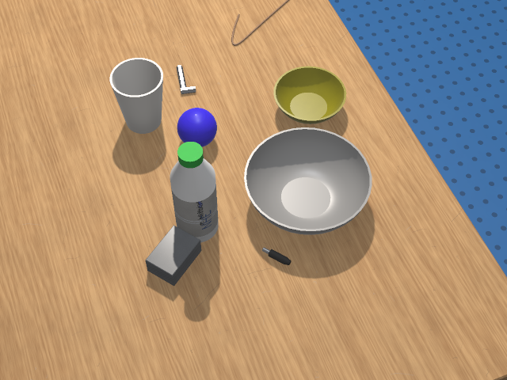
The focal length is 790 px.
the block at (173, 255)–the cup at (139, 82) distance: 0.28 m
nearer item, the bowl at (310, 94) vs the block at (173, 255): the block
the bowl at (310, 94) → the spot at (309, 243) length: 0.26 m
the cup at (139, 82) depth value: 1.14 m
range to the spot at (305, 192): 1.09 m
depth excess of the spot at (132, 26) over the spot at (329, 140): 0.18 m
